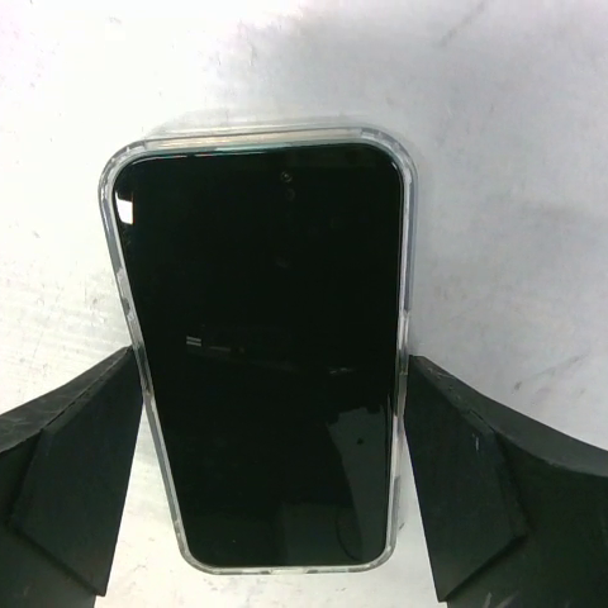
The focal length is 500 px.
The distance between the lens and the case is 12.3 centimeters.
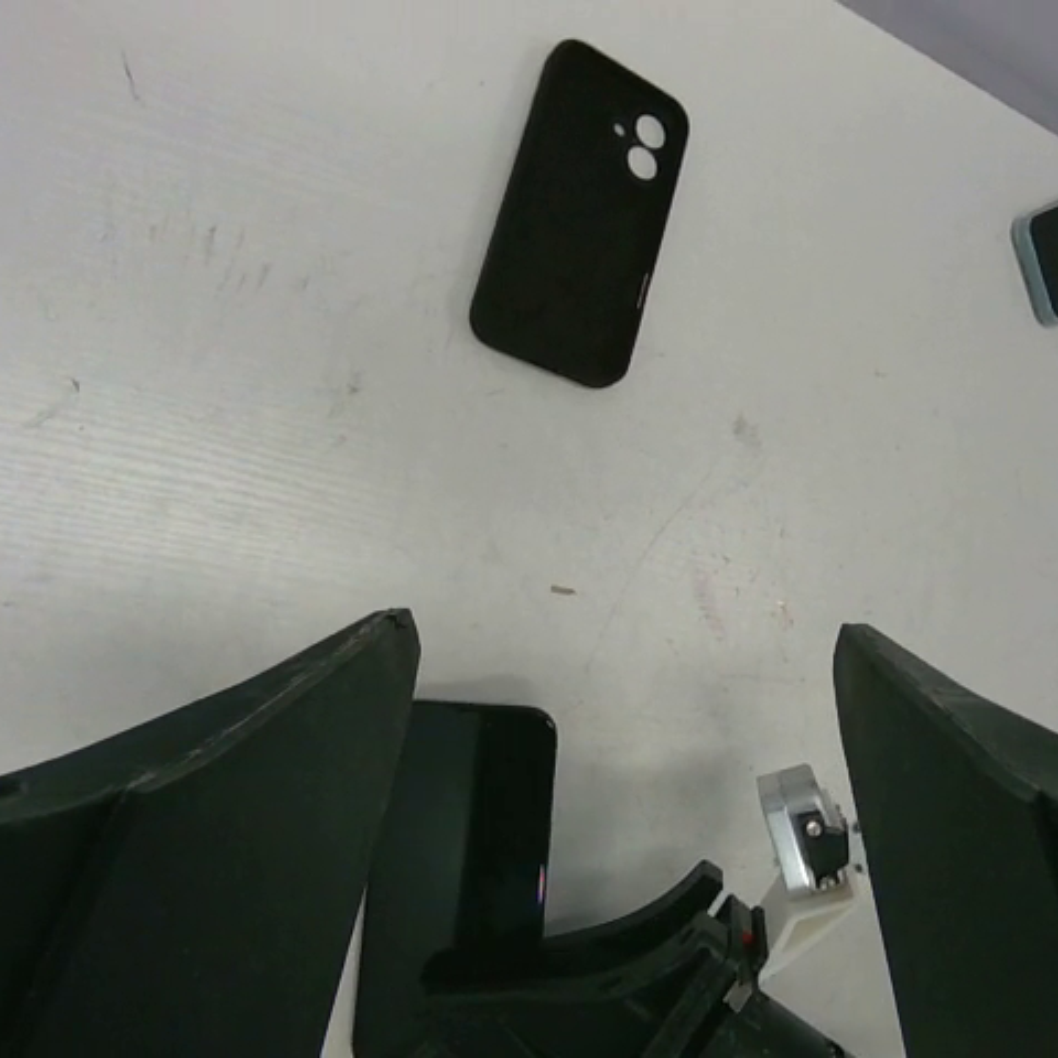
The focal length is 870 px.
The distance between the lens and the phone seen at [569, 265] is 39.6 centimeters.
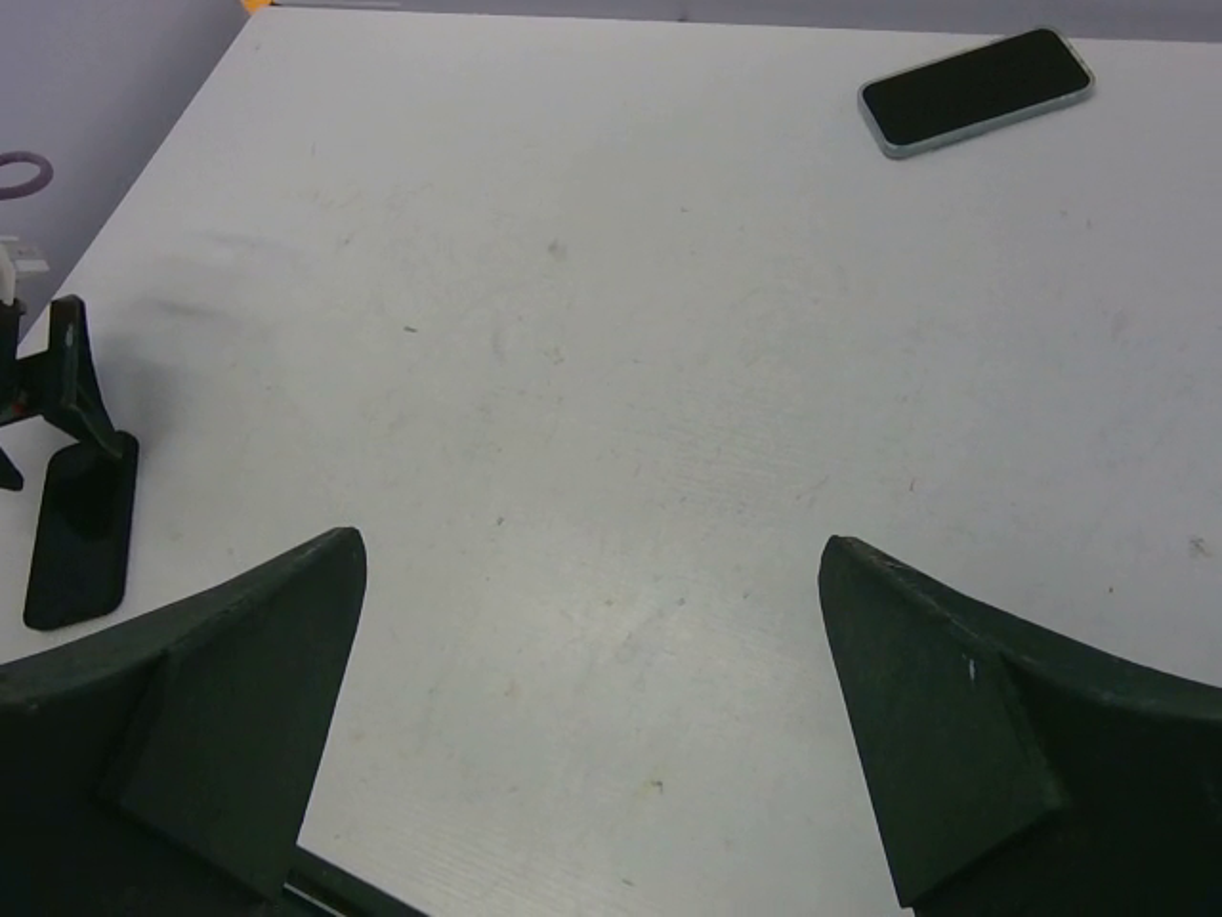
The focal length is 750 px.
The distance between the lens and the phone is 54.7 centimeters.
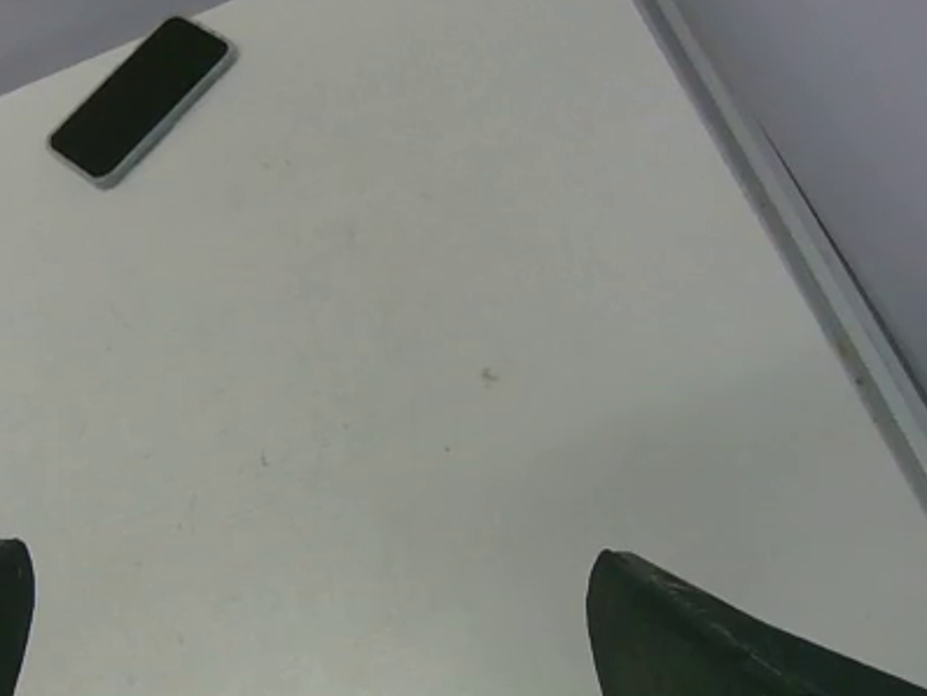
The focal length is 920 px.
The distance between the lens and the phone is 69.5 centimeters.
